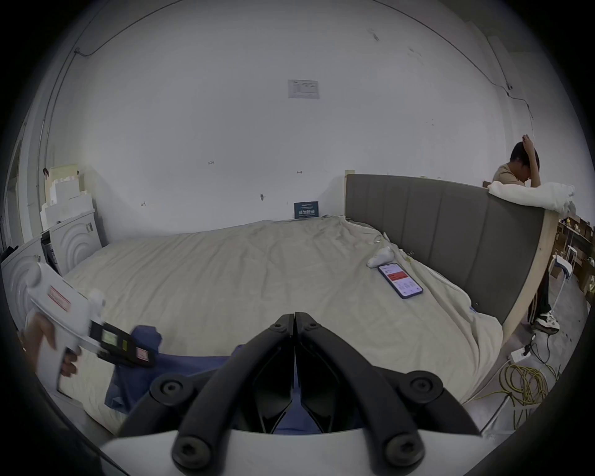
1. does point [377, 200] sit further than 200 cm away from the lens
Nope.
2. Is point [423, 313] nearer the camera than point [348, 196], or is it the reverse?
Point [423, 313].
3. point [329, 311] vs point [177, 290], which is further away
Point [177, 290].
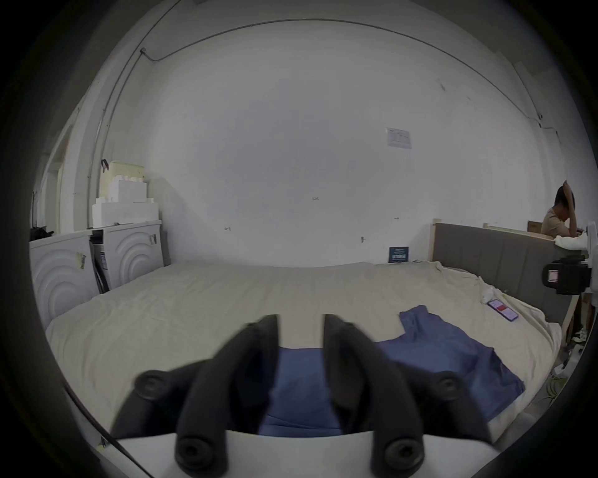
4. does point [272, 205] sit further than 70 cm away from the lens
Yep.
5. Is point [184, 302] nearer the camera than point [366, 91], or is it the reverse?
Point [184, 302].
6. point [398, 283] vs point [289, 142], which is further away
Point [289, 142].
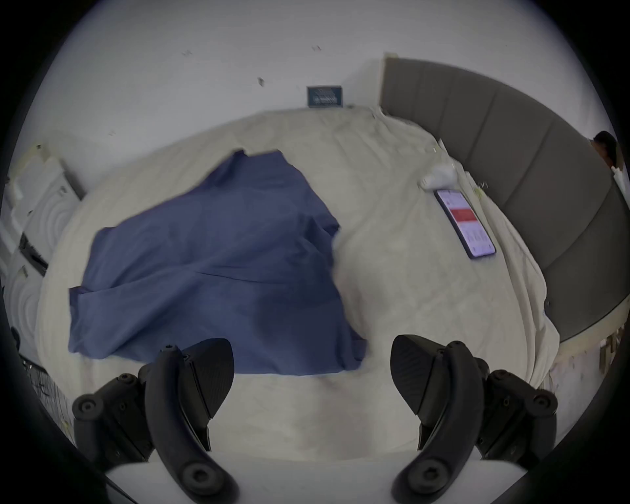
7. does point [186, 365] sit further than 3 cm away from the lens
Yep.
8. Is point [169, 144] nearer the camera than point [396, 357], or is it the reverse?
Point [396, 357].
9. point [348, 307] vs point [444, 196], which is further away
Point [444, 196].
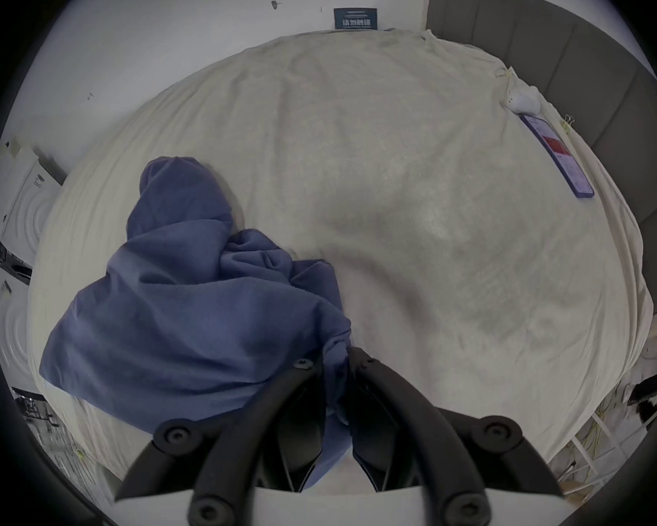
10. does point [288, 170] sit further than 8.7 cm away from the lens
Yep.
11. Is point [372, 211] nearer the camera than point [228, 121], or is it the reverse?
Point [372, 211].
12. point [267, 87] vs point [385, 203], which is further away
Point [267, 87].
